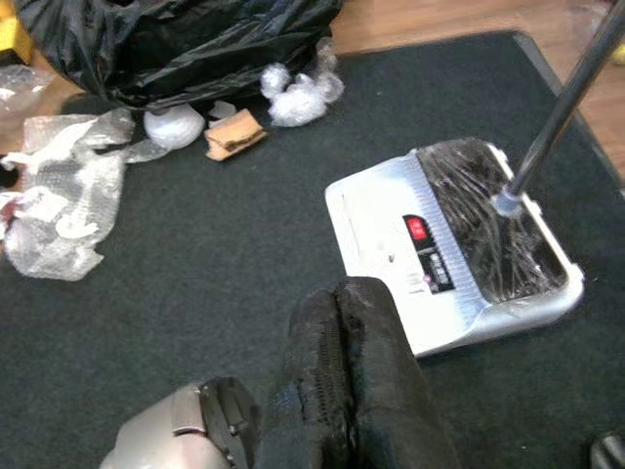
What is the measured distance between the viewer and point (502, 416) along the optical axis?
42.4 cm

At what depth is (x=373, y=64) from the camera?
2.360 feet

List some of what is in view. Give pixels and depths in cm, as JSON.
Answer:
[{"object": "sweeper", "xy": [454, 250], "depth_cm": 44.2}]

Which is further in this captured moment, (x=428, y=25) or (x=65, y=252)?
(x=428, y=25)

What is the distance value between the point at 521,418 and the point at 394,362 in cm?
45.0

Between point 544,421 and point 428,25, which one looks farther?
point 428,25

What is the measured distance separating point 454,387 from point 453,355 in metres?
0.035

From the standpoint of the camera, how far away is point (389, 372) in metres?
0.062

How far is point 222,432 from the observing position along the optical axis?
9.73 inches

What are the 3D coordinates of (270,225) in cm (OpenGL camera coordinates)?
(-6.5, 1.2, -56.7)

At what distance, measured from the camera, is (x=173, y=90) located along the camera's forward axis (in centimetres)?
61.4

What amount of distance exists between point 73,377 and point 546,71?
0.840m

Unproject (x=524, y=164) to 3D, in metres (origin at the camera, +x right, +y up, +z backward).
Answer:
(0.208, 0.069, -0.397)

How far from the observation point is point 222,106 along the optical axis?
0.677 m

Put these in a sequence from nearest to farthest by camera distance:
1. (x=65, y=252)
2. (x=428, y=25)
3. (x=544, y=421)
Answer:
(x=544, y=421) < (x=65, y=252) < (x=428, y=25)

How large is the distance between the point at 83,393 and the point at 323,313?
522 mm

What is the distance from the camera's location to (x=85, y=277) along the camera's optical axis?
1.821ft

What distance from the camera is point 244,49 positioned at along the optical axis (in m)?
0.604
